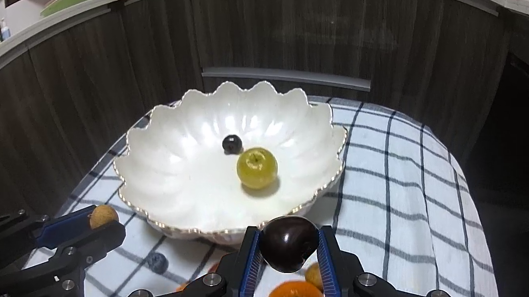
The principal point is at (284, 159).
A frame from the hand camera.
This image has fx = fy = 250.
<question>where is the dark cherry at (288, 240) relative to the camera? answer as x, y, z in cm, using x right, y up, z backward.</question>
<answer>0.0, -3.3, -10.7</answer>
